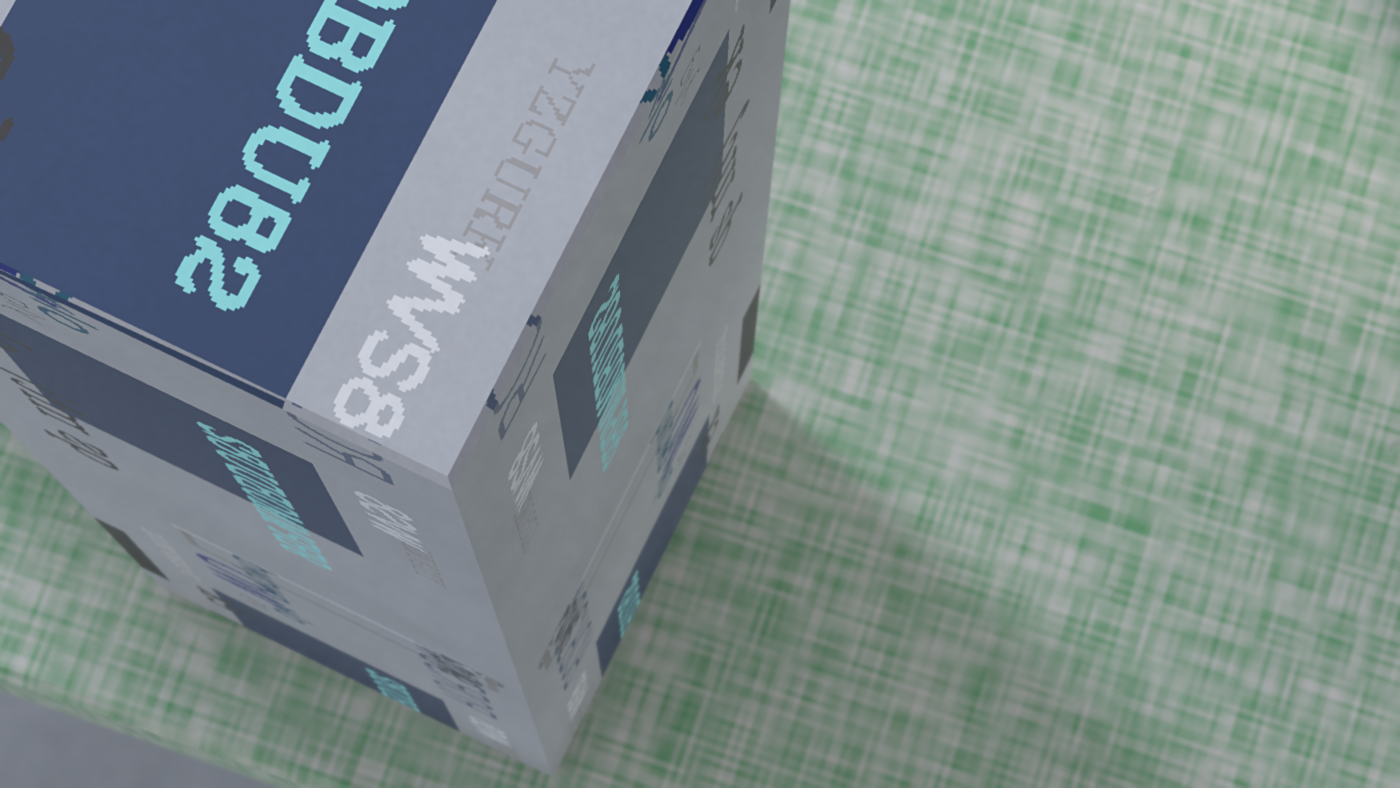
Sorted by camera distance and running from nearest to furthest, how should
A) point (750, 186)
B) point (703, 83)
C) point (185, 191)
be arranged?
point (185, 191) < point (703, 83) < point (750, 186)

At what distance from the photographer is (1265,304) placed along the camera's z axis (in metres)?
0.489

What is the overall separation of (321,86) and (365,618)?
0.429ft

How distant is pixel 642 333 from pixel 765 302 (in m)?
0.161

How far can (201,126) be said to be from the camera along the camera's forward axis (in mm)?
261

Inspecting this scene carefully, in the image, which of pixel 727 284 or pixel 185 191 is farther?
pixel 727 284

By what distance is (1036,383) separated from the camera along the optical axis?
1.594 ft

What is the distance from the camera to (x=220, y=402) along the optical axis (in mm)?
269

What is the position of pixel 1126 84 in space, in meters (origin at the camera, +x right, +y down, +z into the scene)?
(0.071, -0.051, 0.498)

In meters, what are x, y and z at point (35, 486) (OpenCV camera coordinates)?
(-0.106, 0.015, 0.480)

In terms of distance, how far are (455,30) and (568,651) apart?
0.157 meters

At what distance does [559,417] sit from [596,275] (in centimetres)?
2.3

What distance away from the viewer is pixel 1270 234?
1.614 ft

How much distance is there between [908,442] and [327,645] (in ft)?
0.337

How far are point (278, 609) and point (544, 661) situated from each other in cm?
5.6

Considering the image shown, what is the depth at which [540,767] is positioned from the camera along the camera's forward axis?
0.463 m

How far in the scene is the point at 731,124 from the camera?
12.64 inches

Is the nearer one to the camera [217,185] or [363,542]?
[217,185]

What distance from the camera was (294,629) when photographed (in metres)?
0.439

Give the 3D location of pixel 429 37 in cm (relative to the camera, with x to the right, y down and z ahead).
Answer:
(-2.4, -3.1, 26.3)

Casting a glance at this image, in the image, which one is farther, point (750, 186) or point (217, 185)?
point (750, 186)

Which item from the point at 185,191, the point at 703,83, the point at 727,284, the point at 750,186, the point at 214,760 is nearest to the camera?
the point at 185,191

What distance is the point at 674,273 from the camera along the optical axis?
0.332 meters
